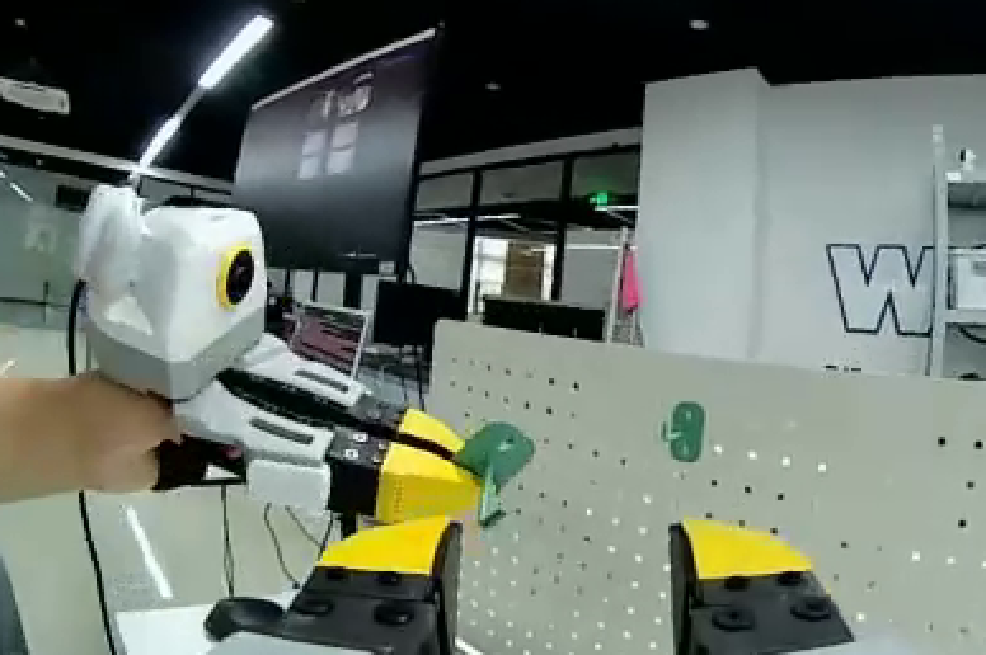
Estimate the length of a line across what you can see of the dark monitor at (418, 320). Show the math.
Real size ≈ 35.8 cm
Edges: (416, 345), (421, 284)
Size in the image = √((421 - 416)² + (345 - 284)²) = 61 px
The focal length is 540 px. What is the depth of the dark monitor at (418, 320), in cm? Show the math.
Depth = focal length · real size / size in the image = 540 · 35.8 / 61 = 316.9 cm
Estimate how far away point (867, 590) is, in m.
0.263
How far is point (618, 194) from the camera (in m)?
4.045
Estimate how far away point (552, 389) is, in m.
0.447
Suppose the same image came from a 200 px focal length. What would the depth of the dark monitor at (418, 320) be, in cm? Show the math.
Depth = focal length · real size / size in the image = 200 · 35.8 / 61 = 117.4 cm
